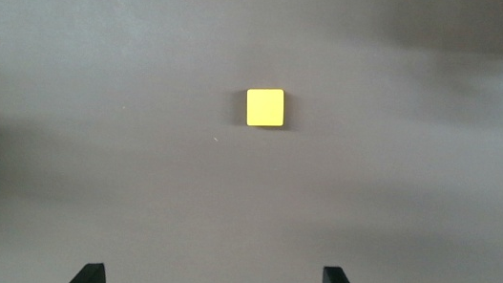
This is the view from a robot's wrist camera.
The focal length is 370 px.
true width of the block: 5.0 cm
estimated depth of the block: 50.8 cm
